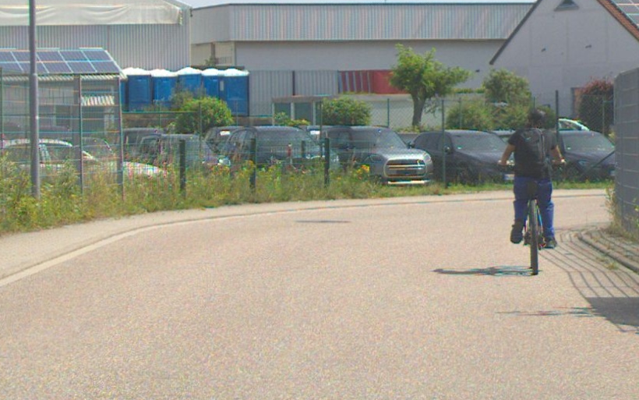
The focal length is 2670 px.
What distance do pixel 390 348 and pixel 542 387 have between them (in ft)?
7.72

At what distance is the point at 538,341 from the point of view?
57.9 feet

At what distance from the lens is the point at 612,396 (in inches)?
569

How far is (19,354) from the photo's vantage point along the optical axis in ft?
53.9

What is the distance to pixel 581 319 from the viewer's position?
65.1 feet

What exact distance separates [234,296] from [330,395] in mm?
7630

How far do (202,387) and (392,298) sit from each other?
7426 mm

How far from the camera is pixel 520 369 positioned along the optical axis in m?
15.9

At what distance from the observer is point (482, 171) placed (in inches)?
2158

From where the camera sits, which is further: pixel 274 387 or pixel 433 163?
pixel 433 163

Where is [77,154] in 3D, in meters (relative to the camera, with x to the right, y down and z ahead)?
(-3.44, -0.63, 37.90)

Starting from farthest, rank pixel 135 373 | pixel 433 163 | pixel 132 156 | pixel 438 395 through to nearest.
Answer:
pixel 433 163, pixel 132 156, pixel 135 373, pixel 438 395

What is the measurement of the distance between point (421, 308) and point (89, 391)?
6422 mm

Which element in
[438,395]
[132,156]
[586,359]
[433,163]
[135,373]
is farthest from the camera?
[433,163]

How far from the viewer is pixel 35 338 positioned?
1773 cm

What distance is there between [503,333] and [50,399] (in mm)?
5130

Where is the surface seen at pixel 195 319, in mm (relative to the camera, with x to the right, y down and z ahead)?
(-894, 860, 19397)

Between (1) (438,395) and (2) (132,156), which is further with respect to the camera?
(2) (132,156)

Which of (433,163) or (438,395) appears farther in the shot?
(433,163)

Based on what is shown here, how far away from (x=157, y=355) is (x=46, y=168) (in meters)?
18.8

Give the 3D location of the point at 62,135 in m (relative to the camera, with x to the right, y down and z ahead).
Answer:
(-3.48, -0.87, 36.28)

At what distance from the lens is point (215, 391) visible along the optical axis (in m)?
14.5

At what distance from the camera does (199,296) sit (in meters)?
21.8
